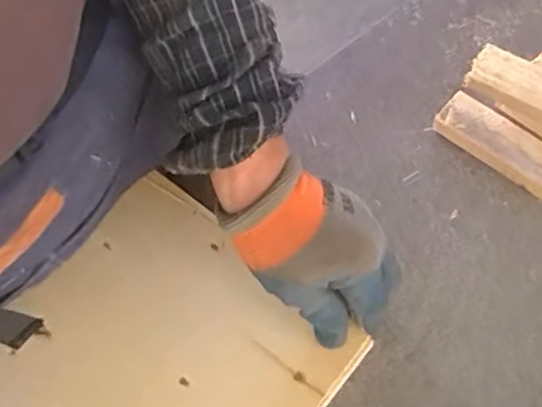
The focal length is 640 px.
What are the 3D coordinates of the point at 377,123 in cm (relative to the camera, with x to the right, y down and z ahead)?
(9.9, -7.3, 56.8)

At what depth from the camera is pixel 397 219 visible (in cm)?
52.5

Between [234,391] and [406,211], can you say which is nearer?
[234,391]

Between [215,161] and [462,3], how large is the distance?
374 mm

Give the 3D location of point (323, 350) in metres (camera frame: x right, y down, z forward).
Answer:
(0.040, 0.105, 0.459)

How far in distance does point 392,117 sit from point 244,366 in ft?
0.843

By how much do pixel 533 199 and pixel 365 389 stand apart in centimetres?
21.2

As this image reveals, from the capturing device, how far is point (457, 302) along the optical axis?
490 mm

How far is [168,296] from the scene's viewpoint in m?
0.495

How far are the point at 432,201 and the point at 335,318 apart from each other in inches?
5.85

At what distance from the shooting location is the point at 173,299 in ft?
1.619

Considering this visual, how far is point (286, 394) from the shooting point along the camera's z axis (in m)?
0.452

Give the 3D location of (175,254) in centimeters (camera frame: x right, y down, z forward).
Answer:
(-7.1, 3.9, 50.7)

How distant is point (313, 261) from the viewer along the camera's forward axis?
401mm

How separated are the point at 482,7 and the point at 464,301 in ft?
1.016

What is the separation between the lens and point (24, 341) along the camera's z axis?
414mm

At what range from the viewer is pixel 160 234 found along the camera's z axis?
515 millimetres

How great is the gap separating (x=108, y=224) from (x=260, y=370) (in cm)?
16.8

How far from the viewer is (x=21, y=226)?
0.382 metres
